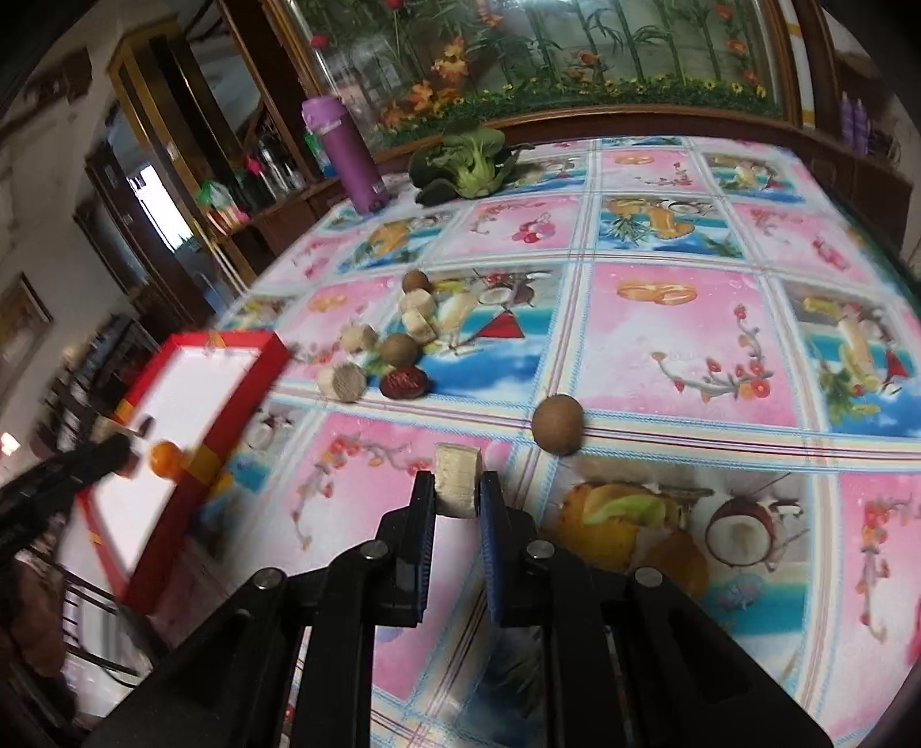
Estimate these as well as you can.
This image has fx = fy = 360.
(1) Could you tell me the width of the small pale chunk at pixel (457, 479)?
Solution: 1.4 cm
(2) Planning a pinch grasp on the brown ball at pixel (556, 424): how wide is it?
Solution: 2.3 cm
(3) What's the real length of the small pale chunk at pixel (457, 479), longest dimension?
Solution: 2.5 cm
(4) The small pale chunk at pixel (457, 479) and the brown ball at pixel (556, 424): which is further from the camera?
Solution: The brown ball
